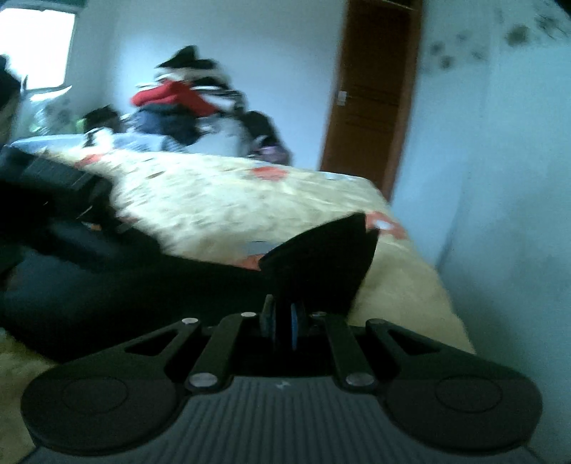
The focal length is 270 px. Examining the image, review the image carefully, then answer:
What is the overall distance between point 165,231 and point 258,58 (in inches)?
97.74

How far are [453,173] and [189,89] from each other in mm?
1888

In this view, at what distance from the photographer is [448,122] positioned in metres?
0.814

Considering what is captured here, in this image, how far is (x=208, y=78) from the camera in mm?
1943

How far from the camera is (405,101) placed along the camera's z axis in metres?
1.250

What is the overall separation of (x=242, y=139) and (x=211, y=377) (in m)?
2.206

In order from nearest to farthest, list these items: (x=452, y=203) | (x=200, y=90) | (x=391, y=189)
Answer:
(x=452, y=203), (x=391, y=189), (x=200, y=90)

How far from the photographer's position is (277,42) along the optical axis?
6.690 ft

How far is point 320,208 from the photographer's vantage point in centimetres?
47.1

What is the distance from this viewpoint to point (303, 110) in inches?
91.68

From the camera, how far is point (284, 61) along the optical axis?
2.127 metres

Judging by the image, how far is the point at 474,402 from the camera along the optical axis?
0.129 ft

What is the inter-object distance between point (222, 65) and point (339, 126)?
1.302 m

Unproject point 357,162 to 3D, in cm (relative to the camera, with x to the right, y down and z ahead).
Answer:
(71.6, -74.7, 241.9)

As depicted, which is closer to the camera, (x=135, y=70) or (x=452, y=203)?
(x=452, y=203)

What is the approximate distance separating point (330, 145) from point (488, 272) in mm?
2133

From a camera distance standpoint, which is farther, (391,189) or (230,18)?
(230,18)

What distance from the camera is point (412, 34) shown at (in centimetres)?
108.0

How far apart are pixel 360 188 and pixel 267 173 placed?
0.229 m

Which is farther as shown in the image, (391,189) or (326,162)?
(326,162)

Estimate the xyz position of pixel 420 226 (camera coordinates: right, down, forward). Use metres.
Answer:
(0.557, -0.056, 0.970)

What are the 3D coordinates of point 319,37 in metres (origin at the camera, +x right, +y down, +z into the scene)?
(0.359, -1.942, 1.995)

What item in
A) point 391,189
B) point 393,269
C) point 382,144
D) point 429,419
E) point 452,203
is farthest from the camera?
point 382,144
